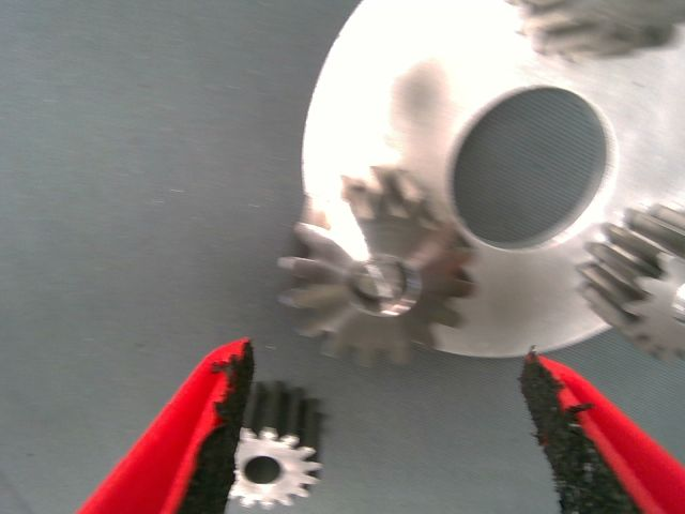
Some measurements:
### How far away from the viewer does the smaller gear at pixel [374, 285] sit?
11.3 cm

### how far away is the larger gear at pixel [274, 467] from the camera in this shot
16.1 cm

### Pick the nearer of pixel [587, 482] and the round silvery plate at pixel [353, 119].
pixel [587, 482]

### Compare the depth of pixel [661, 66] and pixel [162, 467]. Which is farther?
pixel [661, 66]

